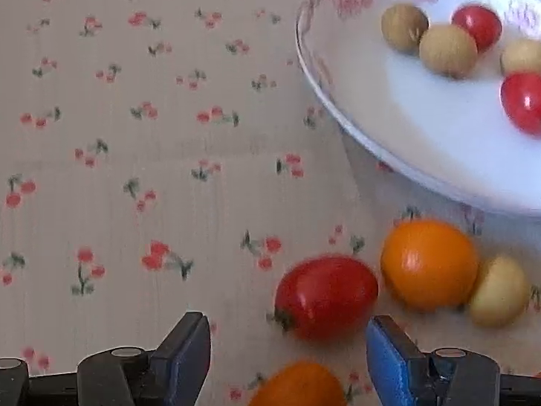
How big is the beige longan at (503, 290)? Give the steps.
Real size ≈ 2.7 cm
Endpoints: (488, 328), (516, 260)
Apparent size = √((516 - 488)² + (328 - 260)²) = 74 px
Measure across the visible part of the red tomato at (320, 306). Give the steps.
Real size ≈ 3.1 cm
Endpoints: (304, 340), (346, 256)
Apparent size = √((346 - 304)² + (340 - 256)²) = 94 px
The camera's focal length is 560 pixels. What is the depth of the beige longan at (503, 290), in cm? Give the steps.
Distance = focal length × real size / apparent size = 560 × 2.7 / 74 = 20.4 cm
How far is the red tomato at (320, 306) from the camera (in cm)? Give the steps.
Distance = focal length × real size / apparent size = 560 × 3.1 / 94 = 18.5 cm
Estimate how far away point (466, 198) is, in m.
0.191
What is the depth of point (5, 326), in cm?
17.0
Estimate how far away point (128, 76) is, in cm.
25.4
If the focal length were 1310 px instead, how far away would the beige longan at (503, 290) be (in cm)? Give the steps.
Distance = focal length × real size / apparent size = 1310 × 2.7 / 74 = 47.8 cm
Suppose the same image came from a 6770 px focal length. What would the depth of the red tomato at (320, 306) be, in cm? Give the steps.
Distance = focal length × real size / apparent size = 6770 × 3.1 / 94 = 223.3 cm
